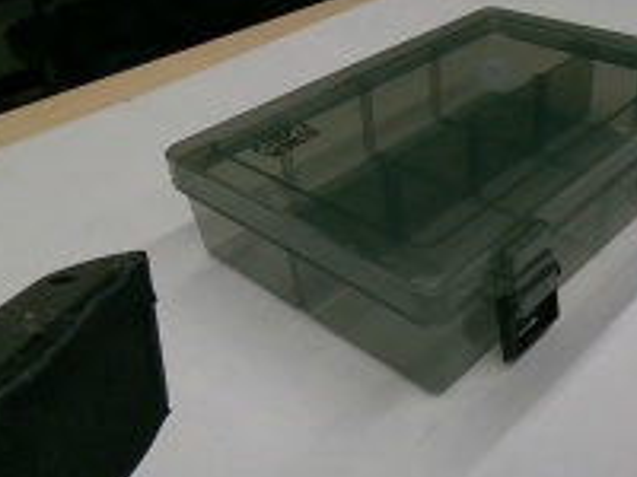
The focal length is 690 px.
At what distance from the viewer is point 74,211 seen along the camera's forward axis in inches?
13.25

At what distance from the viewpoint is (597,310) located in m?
0.231

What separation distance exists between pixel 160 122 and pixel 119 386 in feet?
1.098

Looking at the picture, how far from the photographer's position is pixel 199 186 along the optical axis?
0.259m

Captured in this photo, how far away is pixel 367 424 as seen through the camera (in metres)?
0.207

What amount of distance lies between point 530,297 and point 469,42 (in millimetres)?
193

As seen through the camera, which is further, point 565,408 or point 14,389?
point 565,408

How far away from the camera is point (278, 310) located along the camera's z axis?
0.258 m

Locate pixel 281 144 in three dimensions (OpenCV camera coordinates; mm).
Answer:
(-14, -39, 301)

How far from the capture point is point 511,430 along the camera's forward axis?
196mm

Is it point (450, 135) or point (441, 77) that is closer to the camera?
point (450, 135)

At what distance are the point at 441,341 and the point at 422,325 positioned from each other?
0.010 metres

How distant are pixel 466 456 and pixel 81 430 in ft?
0.452

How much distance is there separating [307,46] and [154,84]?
11.2 cm

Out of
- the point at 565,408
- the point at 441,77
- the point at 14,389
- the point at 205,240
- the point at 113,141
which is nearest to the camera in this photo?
the point at 14,389

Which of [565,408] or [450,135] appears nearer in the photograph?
[565,408]

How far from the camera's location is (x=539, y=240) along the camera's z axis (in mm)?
205

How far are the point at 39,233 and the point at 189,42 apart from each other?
36.03 inches

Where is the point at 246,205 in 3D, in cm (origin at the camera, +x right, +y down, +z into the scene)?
(-2.2, -1.1, 24.1)

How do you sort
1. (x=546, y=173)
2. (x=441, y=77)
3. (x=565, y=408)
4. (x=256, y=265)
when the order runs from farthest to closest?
1. (x=441, y=77)
2. (x=256, y=265)
3. (x=546, y=173)
4. (x=565, y=408)

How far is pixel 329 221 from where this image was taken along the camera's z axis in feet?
0.715

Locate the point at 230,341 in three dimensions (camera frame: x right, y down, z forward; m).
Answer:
(-0.029, 0.036, 0.247)

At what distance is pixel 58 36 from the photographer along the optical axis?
1.129 m
